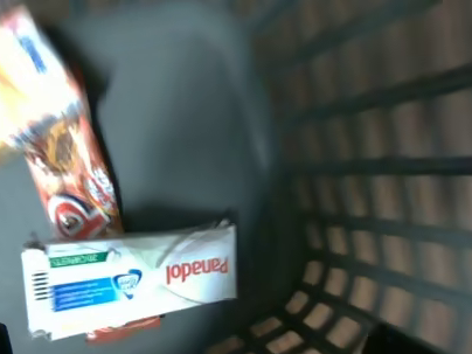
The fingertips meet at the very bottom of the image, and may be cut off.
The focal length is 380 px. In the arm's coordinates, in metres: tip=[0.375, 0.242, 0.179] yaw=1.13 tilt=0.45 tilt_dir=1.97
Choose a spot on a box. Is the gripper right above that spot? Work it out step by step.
Box: pixel (104, 282)
Spot straight below the gripper: (115, 244)
Offset right in the picture ≈ -0.007 m
Offset up in the picture ≈ -0.020 m
Picture right, in the arm's axes = (cos(yaw), sin(yaw)) = (cos(1.13), sin(1.13)) = (0.427, 0.904)
Picture up, in the arm's axes = (-sin(yaw), cos(yaw)) = (-0.904, 0.427)
Move = offset right × picture right + offset up × picture up = -0.007 × (0.427, 0.904) + (-0.020) × (-0.904, 0.427) = (0.015, -0.015) m
New position = tip + move = (0.375, 0.242) + (0.015, -0.015) = (0.390, 0.227) m
Distance to move = √(0.015² + (-0.015)²) = 0.021 m
Lined up (within 0.02 m)? 0.021 ≥ 0.02, so no
